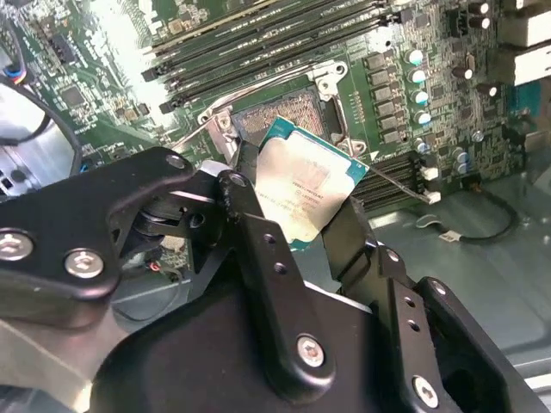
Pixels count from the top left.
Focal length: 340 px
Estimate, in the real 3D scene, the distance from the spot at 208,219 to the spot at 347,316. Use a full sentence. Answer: The estimated distance from the spot at 347,316 to the spot at 208,219 is 5.0 cm.
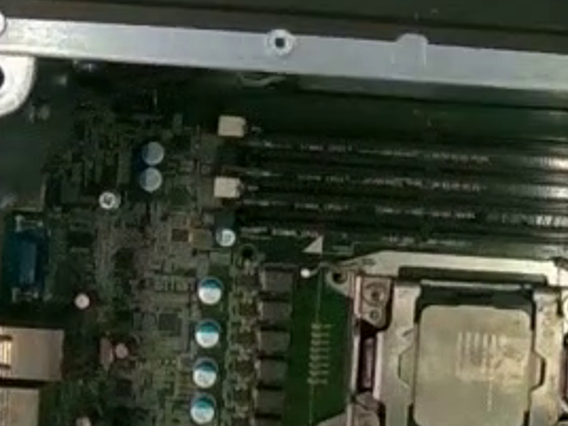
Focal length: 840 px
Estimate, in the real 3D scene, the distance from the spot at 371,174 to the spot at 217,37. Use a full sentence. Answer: The estimated distance from the spot at 217,37 to the spot at 371,174 is 16.1 cm.
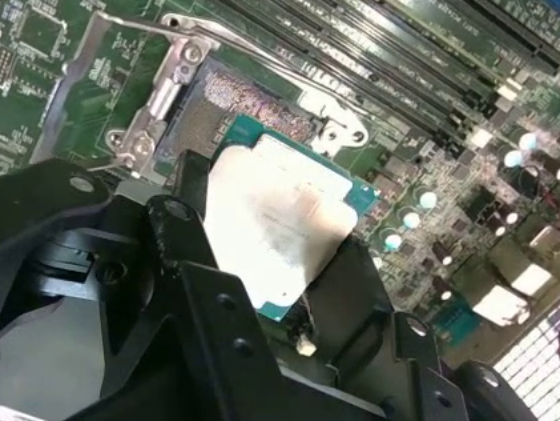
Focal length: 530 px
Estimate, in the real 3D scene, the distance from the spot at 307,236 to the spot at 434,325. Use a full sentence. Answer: The estimated distance from the spot at 434,325 to the spot at 307,236 is 18.3 cm.
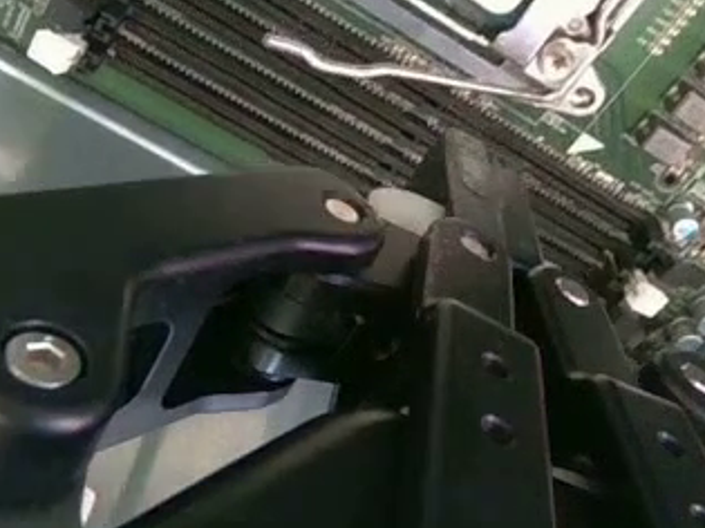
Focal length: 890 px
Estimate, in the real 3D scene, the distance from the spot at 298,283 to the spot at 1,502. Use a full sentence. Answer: The estimated distance from the spot at 1,502 to the spot at 298,283 is 4.5 cm.
